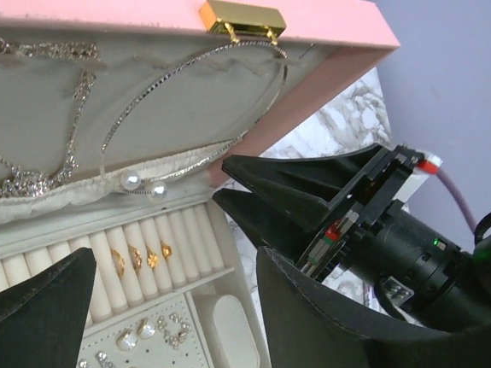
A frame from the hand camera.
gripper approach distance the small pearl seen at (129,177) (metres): 0.078
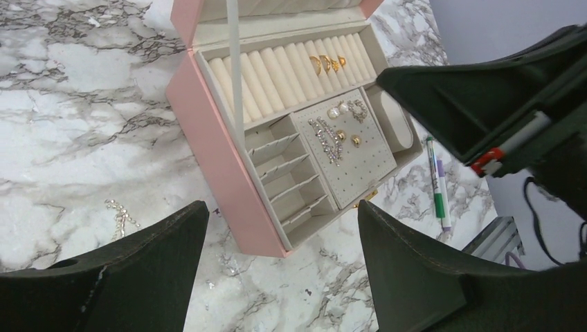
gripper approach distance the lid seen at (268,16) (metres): 0.189
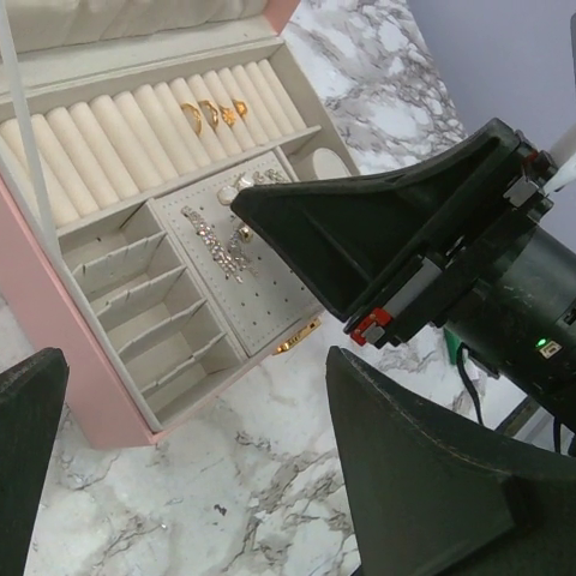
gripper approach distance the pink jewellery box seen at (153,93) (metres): 0.200
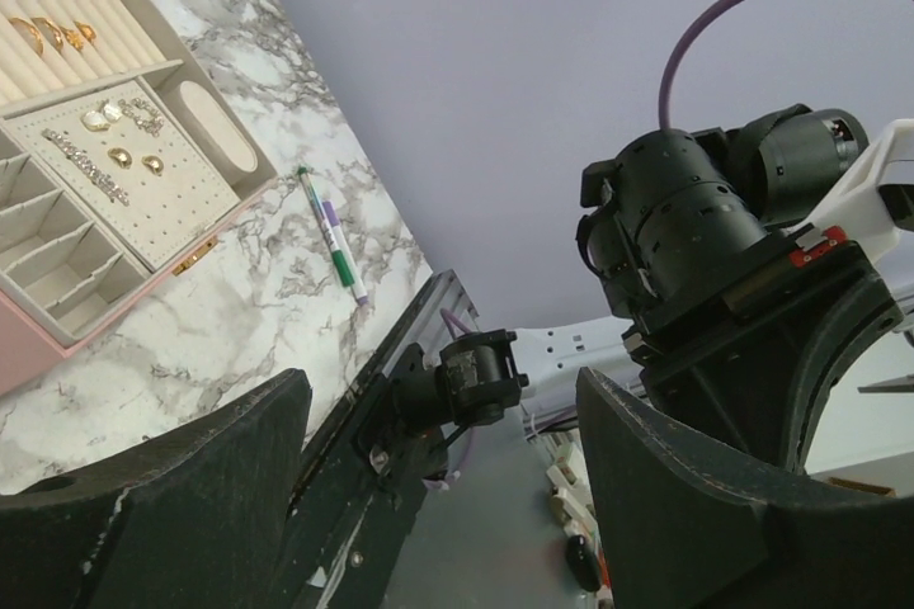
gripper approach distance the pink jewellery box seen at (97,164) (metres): 0.173
